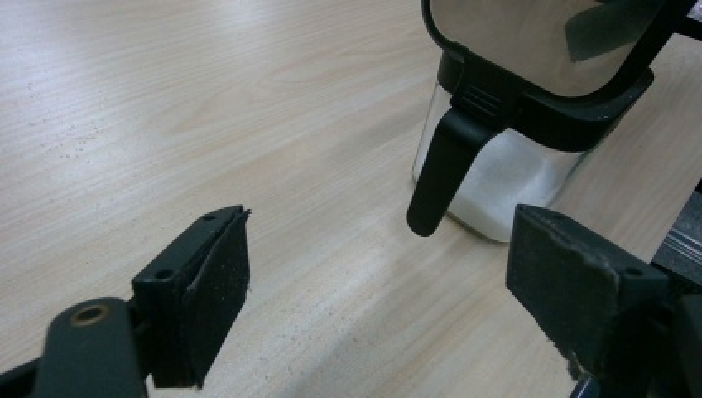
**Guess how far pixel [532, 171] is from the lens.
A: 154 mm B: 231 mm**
A

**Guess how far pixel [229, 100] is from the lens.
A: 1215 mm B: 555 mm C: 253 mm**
C

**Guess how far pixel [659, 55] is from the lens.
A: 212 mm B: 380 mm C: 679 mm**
B

